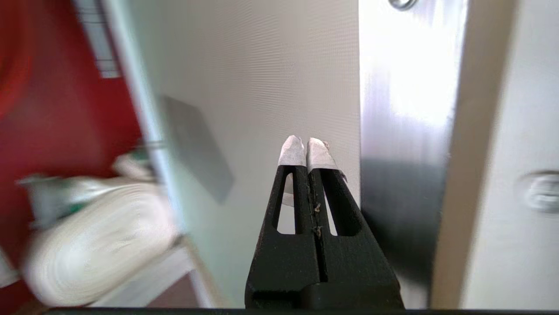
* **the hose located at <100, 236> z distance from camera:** 56.5 centimeters
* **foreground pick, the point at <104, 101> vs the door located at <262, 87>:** the door located at <262, 87>
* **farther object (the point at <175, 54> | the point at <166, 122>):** the point at <166, 122>
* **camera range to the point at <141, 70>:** 53.3 centimeters
